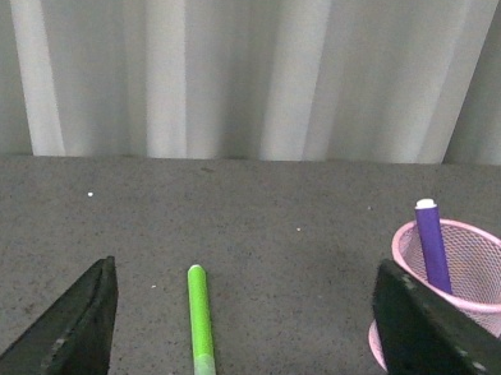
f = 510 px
Question: From the jaws, how far left or right is the purple pen, in mm? Return JSON. Count right as positive.
Answer: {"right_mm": 163}

Question: How far is it, along the gripper's heading, from the fingertips to the purple pen, in mm? Return JSON.
Answer: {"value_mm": 224}

